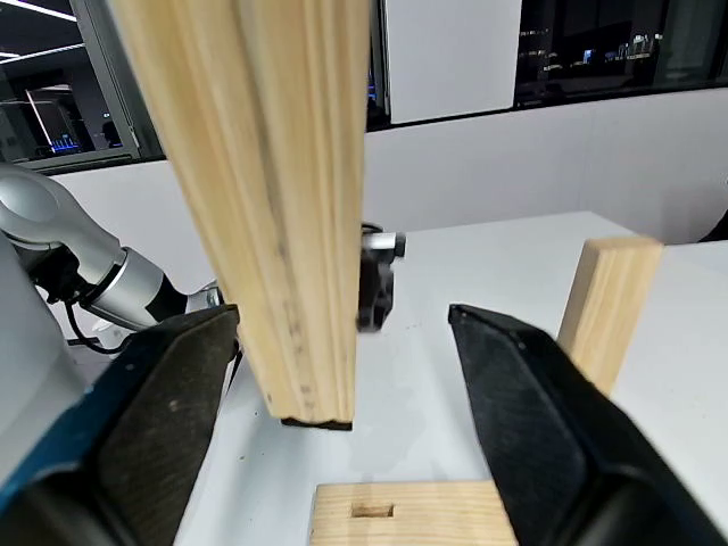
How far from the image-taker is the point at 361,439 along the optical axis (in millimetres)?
375

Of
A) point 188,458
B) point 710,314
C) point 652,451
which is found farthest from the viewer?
point 710,314

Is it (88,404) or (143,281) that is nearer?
(88,404)

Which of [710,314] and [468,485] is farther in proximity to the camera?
[710,314]

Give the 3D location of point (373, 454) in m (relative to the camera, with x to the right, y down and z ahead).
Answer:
(0.017, 0.168, 0.358)

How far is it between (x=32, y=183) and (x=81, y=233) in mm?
49

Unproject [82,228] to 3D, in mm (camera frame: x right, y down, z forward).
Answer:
(-236, -55, 297)

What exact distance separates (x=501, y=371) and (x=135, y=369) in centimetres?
7.0

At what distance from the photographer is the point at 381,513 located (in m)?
0.289

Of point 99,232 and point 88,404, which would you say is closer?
point 88,404

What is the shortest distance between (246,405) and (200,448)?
38.1 cm

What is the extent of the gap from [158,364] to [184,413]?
0.014 metres

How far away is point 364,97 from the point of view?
4.10 inches

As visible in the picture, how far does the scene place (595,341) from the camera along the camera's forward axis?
0.223 metres

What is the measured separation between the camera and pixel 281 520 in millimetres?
310

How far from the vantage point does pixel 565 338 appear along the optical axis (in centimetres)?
23.1

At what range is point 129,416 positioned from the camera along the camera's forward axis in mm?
56

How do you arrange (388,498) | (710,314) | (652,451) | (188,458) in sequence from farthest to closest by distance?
(710,314) → (388,498) → (188,458) → (652,451)

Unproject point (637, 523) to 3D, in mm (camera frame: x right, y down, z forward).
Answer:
(38, 31, 46)

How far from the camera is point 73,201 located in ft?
0.977

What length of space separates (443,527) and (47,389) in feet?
0.999

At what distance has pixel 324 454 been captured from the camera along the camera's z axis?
36.4 centimetres

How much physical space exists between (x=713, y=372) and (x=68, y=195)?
686 mm
